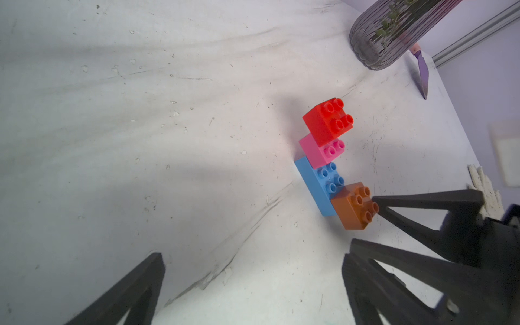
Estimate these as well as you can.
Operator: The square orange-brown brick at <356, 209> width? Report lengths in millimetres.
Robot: Something like 35 mm.
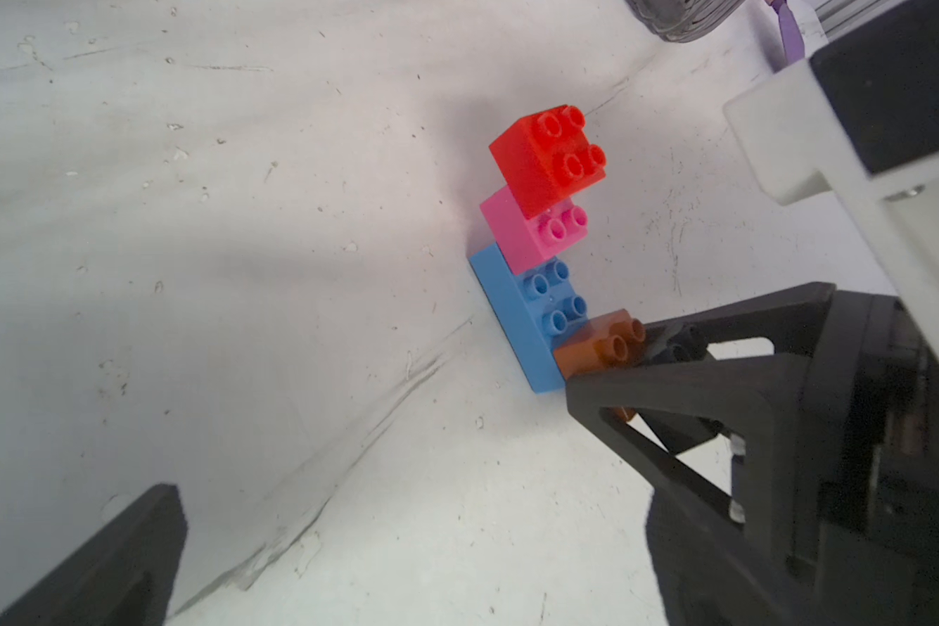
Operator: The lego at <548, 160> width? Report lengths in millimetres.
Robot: Something like 36 mm.
